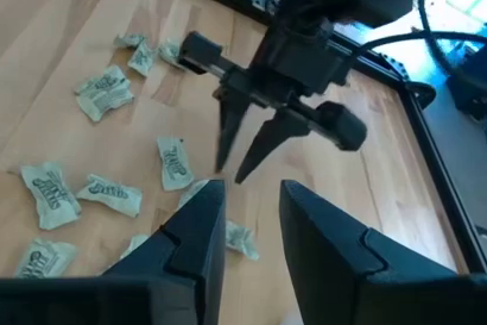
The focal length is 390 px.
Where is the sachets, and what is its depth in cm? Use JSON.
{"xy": [108, 197], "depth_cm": 30.9}
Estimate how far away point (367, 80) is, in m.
0.707
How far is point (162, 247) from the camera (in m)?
0.068
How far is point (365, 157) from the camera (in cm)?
53.8
